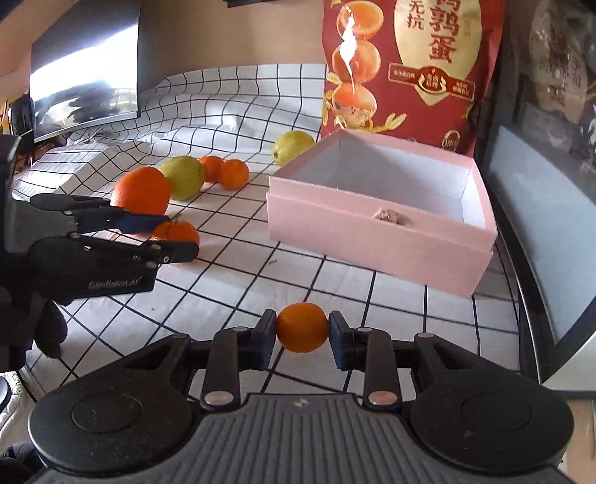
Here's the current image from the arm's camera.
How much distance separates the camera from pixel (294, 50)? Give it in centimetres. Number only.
42.2
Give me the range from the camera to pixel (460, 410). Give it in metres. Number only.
0.045
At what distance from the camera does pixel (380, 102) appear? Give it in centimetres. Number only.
33.7
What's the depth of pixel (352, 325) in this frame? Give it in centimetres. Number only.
19.7
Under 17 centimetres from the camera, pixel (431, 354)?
Yes
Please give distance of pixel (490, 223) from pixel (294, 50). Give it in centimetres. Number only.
45.6
